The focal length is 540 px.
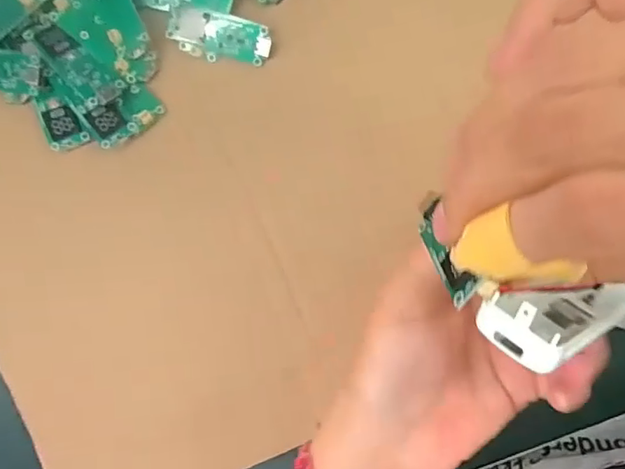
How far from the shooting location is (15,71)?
28.3 cm

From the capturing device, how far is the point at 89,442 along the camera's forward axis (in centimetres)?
31.0

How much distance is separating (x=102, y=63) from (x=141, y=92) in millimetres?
21

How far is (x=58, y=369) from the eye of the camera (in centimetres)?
31.0

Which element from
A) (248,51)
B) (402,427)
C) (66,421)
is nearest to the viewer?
(402,427)

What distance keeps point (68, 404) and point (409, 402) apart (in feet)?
0.665

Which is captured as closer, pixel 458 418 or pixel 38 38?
pixel 458 418

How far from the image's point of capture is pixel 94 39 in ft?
0.911

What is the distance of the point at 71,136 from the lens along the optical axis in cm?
28.7

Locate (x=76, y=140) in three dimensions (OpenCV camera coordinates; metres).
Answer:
(-0.112, -0.045, 0.287)

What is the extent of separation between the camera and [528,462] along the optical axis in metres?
0.248

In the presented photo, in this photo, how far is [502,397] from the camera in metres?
0.208

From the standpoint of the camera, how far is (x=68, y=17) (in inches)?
10.98

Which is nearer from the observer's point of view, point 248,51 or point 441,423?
point 441,423

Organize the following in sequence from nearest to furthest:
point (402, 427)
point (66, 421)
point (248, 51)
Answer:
point (402, 427) < point (248, 51) < point (66, 421)

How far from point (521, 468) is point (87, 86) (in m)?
0.277

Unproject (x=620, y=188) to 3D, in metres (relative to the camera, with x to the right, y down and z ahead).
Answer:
(0.060, -0.009, 0.096)

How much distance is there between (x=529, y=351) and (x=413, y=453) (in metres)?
0.089

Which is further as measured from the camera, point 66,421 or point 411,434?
point 66,421

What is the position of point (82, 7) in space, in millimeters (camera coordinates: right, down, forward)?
(-105, -106, 279)

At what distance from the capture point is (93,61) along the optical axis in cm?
27.8

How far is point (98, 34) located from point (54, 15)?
0.071 feet

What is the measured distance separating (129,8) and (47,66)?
0.047m
